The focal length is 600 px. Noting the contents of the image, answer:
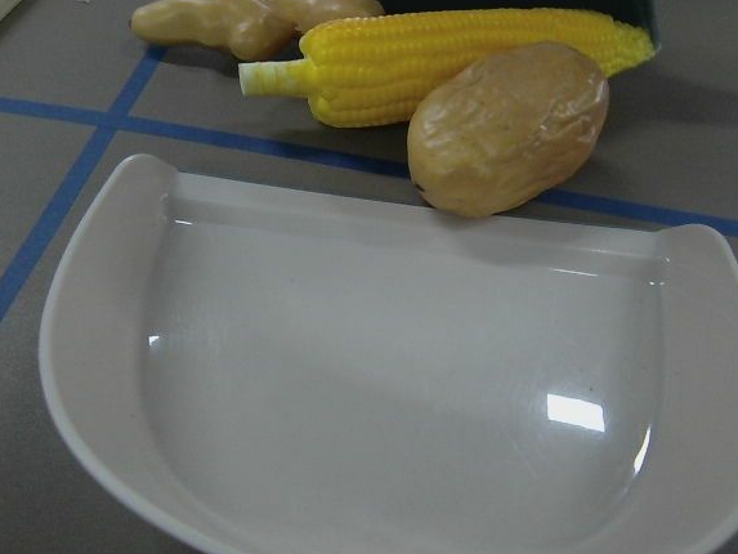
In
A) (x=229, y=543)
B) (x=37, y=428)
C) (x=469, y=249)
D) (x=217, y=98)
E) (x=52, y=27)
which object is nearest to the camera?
(x=229, y=543)

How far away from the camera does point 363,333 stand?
228 millimetres

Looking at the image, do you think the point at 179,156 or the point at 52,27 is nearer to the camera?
the point at 179,156

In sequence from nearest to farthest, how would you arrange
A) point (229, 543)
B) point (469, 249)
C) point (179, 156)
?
point (229, 543), point (469, 249), point (179, 156)

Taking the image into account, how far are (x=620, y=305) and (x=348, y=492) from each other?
0.131m

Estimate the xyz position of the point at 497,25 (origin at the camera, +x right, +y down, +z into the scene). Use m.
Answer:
(0.057, -0.112, 0.269)

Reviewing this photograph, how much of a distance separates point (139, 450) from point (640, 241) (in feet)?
0.694

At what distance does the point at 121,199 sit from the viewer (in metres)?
0.241

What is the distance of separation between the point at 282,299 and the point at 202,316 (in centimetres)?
3.1

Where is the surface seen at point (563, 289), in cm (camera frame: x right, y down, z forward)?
(7.9, 0.5, 24.4)

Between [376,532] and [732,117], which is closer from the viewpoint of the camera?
[376,532]

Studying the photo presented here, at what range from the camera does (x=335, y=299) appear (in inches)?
9.31

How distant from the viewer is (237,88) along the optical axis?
0.307 metres

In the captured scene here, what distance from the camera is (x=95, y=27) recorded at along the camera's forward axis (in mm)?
329

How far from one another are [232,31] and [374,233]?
0.453ft

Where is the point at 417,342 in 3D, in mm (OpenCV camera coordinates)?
(19, 25, 227)

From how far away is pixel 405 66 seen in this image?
252mm

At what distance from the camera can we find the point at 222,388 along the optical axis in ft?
0.699

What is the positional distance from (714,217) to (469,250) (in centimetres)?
11.8

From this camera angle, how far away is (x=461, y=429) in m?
0.209

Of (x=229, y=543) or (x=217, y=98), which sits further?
(x=217, y=98)

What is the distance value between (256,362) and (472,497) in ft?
0.290

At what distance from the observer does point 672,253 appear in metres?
0.246
